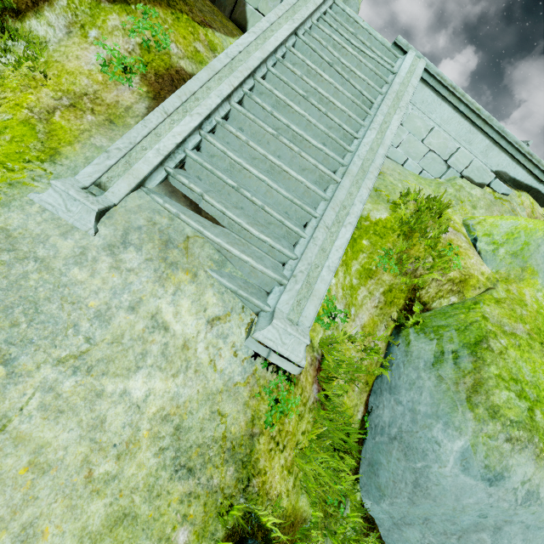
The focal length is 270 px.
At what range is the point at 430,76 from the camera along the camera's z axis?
6.45 meters

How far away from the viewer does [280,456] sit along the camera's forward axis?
313 cm

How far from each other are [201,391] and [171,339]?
606mm

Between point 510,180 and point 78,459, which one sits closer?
point 78,459

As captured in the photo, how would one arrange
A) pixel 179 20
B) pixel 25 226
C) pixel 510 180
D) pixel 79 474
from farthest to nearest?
1. pixel 510 180
2. pixel 179 20
3. pixel 25 226
4. pixel 79 474

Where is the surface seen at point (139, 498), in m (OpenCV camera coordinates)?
(-1.08, 1.86, 2.23)

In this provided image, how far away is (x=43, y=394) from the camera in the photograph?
2072 millimetres

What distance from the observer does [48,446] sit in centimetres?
200

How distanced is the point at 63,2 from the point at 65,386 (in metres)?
4.35

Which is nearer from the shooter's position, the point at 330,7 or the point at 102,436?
the point at 102,436

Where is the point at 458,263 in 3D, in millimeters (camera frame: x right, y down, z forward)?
(3381, -162, 4930)

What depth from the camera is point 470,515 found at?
3406 millimetres

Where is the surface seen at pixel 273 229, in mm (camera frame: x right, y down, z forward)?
(18, -608, 3852)

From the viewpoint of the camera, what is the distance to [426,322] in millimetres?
4570

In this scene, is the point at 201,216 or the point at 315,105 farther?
the point at 315,105

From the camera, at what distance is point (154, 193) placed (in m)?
3.23

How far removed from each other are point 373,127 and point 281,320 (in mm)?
3982

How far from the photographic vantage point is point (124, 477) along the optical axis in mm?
2211

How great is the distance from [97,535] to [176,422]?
864 millimetres

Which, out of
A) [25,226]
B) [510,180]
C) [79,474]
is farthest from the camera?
[510,180]

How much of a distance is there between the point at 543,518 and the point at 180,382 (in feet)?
14.6

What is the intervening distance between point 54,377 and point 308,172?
3.98 meters

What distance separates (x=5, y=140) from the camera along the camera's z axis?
2754 mm
